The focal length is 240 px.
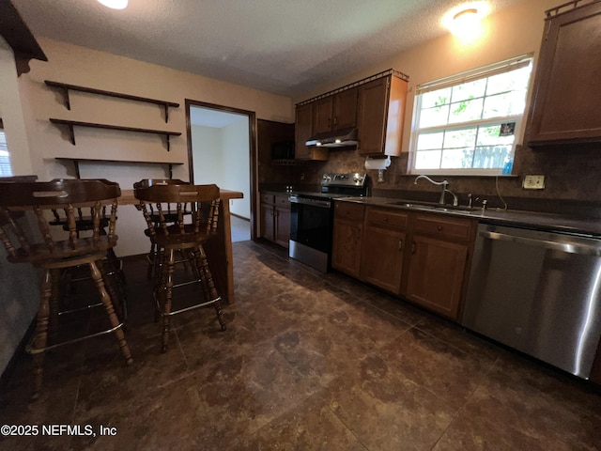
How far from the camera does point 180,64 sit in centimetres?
304

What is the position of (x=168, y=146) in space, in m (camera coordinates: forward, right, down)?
(3.25, -1.79, -1.08)

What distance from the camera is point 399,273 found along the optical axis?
7.18ft

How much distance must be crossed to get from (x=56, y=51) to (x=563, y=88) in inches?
176

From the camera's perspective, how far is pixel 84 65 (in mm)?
2678

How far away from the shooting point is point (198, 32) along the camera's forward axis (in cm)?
235

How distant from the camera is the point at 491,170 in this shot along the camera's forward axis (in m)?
2.14

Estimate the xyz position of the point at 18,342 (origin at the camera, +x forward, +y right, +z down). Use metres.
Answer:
(1.48, -1.74, 0.72)

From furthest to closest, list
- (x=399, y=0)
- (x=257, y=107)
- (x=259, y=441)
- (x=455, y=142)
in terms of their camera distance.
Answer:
(x=257, y=107)
(x=455, y=142)
(x=399, y=0)
(x=259, y=441)

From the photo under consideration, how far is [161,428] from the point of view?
1.08m

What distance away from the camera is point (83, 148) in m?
2.79

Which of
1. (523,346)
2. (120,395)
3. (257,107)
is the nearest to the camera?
(120,395)

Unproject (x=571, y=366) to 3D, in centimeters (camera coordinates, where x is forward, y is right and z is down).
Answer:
(137, 155, 81)

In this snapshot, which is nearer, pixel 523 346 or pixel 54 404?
pixel 54 404

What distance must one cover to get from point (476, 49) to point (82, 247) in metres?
3.35

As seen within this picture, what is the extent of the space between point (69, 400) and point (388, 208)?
244 cm

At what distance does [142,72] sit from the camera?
3.00 m

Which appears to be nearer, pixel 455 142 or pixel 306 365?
pixel 306 365

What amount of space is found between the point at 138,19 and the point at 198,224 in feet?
6.68

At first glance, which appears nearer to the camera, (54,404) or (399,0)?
(54,404)

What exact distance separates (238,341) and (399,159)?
247cm

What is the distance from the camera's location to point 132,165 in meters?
3.13

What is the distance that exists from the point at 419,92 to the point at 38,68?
401cm
